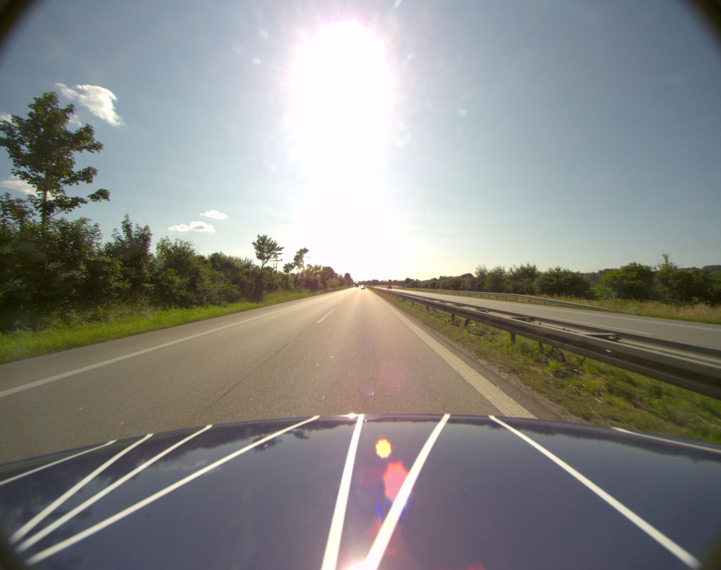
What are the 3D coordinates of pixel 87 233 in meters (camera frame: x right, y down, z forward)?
(-12.43, -2.43, 11.47)

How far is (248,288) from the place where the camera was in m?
26.9

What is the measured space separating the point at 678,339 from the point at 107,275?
74.1 ft

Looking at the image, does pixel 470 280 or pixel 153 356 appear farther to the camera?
pixel 470 280

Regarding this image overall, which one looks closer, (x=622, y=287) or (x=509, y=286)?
(x=622, y=287)

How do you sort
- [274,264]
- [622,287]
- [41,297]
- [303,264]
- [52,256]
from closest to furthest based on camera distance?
[41,297], [52,256], [622,287], [274,264], [303,264]

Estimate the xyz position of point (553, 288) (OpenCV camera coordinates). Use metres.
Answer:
(25.44, 0.07, 33.63)

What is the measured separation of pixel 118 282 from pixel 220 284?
33.8 ft

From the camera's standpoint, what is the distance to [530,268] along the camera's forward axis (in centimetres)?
4307

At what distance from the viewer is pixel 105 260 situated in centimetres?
1305

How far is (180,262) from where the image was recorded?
60.9 ft

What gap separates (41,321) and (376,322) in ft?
40.8

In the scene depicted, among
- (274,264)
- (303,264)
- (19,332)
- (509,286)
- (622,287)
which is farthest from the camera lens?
(303,264)

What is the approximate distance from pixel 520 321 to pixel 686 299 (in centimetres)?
2049

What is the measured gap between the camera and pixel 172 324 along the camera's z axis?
11921 millimetres

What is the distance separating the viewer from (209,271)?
887 inches

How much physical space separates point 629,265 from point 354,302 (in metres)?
26.4

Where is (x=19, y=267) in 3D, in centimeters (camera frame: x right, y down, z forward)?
(-1248, -73, 923)

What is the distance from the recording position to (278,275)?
131 feet

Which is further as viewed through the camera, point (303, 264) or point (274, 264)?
point (303, 264)

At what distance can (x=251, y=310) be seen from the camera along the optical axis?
61.7ft

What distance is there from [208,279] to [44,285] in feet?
36.3

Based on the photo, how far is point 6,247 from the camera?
30.3 ft
